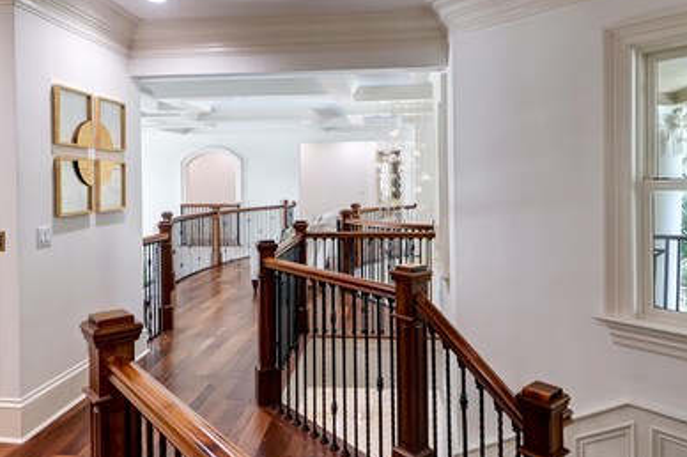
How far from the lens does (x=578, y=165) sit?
2.77 m

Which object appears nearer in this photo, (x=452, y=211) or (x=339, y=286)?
(x=339, y=286)

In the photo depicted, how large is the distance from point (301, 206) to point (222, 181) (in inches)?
76.0

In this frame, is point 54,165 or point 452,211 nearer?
point 54,165

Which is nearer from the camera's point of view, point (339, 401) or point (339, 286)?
point (339, 286)

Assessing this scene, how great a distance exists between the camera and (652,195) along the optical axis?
2649mm

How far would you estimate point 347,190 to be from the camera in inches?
415

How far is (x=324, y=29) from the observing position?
3611mm

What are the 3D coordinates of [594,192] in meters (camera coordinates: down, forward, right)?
(-0.20, 2.72, 1.32)

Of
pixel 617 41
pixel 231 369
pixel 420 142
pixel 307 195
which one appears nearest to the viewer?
pixel 617 41

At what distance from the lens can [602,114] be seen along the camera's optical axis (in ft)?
8.67

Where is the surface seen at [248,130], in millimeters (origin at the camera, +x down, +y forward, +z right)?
(-2046, 10347, -1953)

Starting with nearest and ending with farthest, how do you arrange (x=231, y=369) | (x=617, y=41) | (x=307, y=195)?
1. (x=617, y=41)
2. (x=231, y=369)
3. (x=307, y=195)

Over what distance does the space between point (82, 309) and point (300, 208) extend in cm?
735

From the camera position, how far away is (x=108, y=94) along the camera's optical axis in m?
3.49

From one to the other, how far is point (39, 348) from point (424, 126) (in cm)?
376

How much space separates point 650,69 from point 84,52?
330cm

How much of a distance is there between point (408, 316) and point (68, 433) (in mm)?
1991

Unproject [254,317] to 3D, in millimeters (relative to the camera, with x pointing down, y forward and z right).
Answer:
(888, 5313, -915)

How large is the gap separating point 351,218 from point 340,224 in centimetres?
40

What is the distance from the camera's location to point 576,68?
2.73 m

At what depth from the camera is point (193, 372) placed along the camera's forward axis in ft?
12.4

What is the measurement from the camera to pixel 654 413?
8.56 ft
